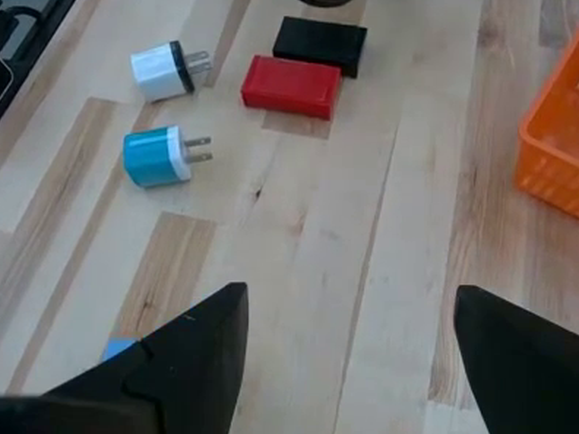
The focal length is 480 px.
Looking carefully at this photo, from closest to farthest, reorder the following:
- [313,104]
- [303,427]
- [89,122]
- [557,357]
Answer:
[557,357] < [303,427] < [313,104] < [89,122]

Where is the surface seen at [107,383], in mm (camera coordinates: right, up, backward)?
(-24, -22, -62)

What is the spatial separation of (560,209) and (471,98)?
9.6cm

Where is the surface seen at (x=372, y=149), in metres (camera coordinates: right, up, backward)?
(0.055, 0.044, -0.313)

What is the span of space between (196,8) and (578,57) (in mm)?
279

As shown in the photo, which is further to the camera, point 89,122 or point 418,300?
point 89,122

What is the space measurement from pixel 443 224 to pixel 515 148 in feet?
0.249

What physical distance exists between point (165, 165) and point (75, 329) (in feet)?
0.354

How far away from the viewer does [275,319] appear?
0.879 feet

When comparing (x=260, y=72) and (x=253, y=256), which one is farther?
(x=260, y=72)

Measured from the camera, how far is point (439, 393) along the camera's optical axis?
0.244 m

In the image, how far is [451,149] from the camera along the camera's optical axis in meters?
0.308

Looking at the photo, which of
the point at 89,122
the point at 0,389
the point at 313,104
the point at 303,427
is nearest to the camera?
the point at 303,427

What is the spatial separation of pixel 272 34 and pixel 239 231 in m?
0.165

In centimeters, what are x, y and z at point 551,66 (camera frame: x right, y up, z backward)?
(18.8, 10.8, -33.3)

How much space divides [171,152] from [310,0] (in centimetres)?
17.7

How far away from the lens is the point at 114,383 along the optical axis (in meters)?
0.062

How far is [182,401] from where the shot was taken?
0.066 meters

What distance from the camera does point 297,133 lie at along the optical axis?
32.2 centimetres

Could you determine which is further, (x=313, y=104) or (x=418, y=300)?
(x=313, y=104)

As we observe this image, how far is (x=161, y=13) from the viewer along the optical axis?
38.3 centimetres

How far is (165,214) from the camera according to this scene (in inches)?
11.92

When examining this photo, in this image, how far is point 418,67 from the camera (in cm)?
34.0
